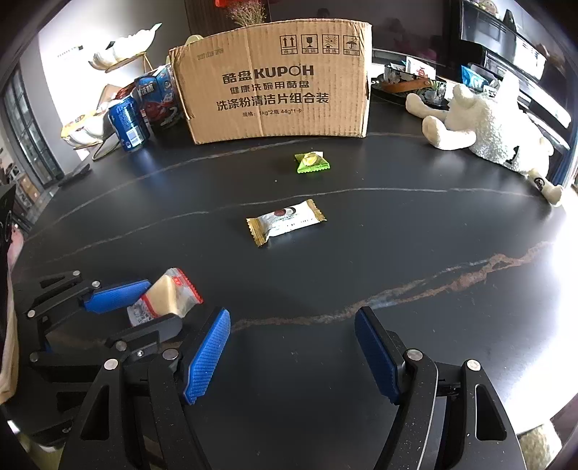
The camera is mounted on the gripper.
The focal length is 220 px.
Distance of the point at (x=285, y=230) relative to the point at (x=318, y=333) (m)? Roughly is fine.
~0.08 metres
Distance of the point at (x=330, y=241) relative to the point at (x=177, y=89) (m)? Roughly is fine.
~0.26 metres
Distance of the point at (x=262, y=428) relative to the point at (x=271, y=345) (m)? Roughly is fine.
~0.05 metres
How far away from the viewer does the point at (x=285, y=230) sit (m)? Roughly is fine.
~0.17 metres
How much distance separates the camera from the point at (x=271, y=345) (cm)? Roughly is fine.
~12 centimetres
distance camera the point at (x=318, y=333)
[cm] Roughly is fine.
~13 centimetres
